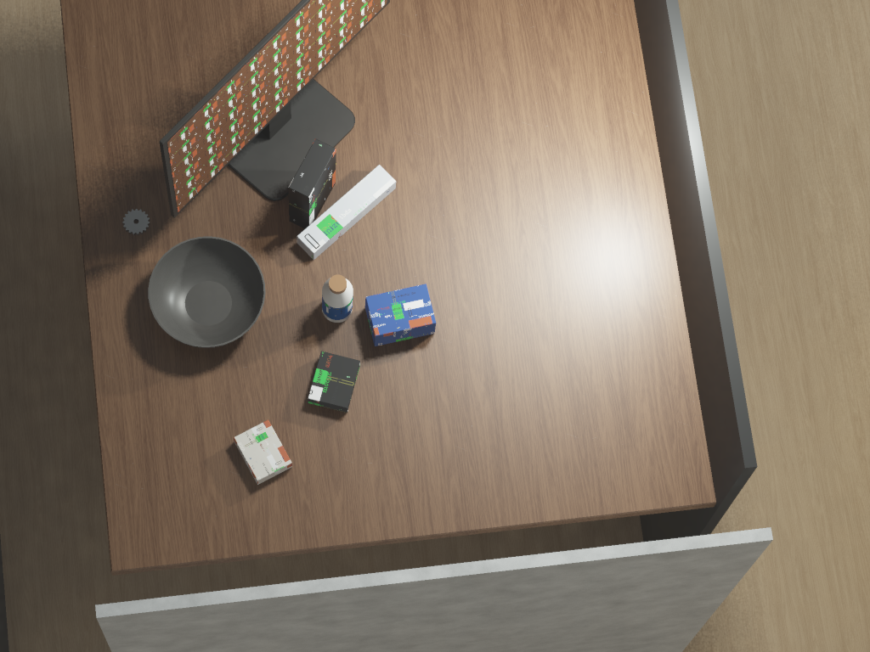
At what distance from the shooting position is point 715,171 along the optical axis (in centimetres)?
522.1

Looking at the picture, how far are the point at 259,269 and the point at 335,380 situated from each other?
0.748ft

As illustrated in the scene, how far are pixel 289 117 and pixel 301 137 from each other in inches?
1.57

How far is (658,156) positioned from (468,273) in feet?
1.325

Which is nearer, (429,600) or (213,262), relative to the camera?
(429,600)

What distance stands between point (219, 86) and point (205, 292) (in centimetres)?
48.9

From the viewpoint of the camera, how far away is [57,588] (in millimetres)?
4887

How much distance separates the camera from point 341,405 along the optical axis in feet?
13.587

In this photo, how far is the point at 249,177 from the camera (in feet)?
14.034

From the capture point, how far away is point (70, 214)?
512.5 centimetres

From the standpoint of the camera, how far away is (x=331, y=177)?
422.5 cm

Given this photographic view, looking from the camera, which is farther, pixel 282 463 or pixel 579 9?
pixel 579 9

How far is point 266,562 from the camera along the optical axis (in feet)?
16.150

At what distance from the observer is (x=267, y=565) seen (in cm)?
492.0

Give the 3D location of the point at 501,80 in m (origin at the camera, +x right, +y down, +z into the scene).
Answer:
(0.118, -0.436, 4.366)

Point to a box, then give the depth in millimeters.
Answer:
[262, 452], 4112 millimeters

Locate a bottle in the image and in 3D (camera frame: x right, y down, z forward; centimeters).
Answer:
(337, 299), at (-16.2, -4.5, 411.5)

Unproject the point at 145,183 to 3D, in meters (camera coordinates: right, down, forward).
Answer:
(-0.502, -0.247, 4.276)

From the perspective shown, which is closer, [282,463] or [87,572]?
[282,463]
